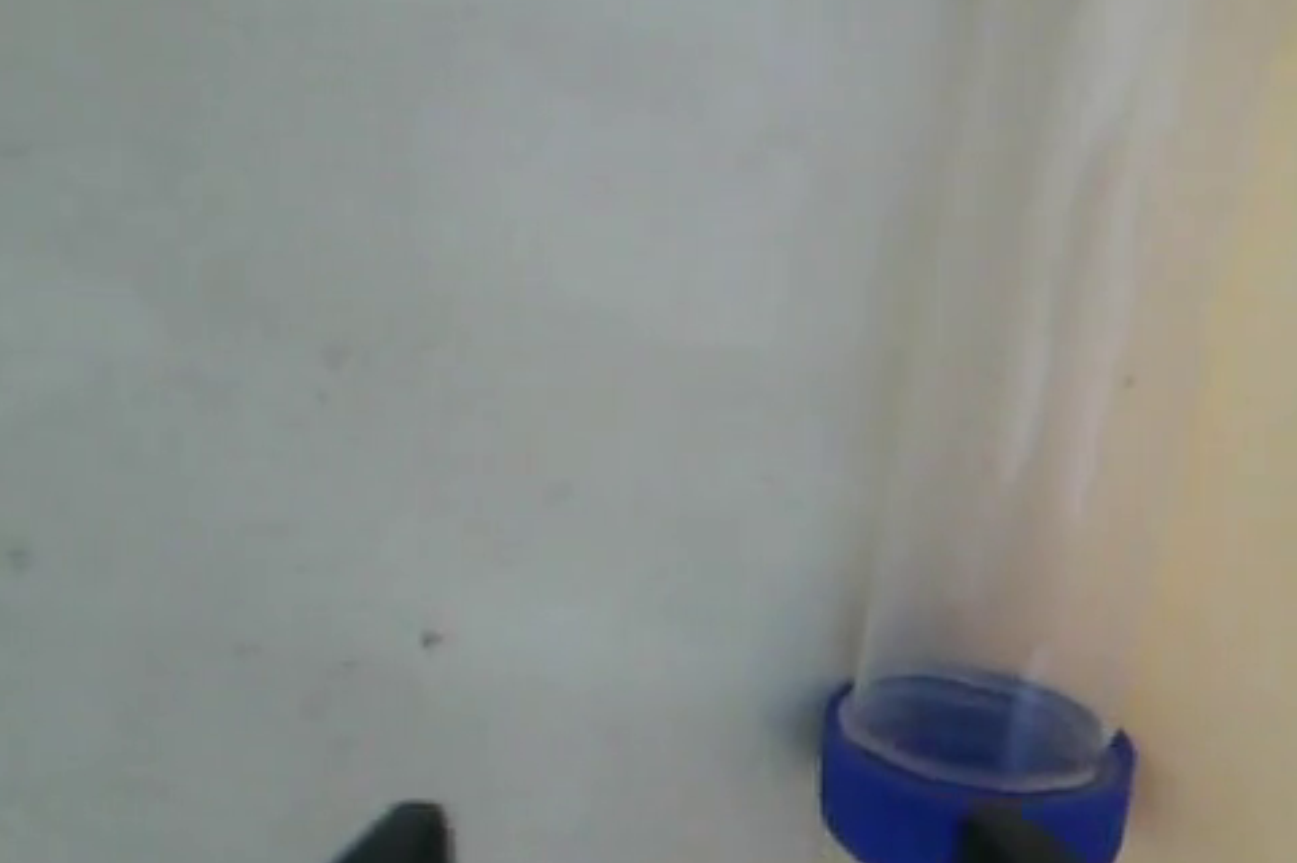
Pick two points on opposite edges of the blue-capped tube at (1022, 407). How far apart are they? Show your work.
Actual span ≈ 3.1 cm
Opposite edges: (905, 384), (1177, 438)
Span in the image = √((1177 - 905)² + (438 - 384)²) = 277 px
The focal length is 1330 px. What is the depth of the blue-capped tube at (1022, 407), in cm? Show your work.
Distance from the camera = focal length × actual span / span in the image = 1330 × 3.1 / 277 = 14.9 cm
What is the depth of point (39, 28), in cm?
11.9
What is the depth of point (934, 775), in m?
0.148
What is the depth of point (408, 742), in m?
0.152
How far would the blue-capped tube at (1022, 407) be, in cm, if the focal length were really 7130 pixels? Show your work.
Distance from the camera = focal length × actual span / span in the image = 7130 × 3.1 / 277 = 79.8 cm
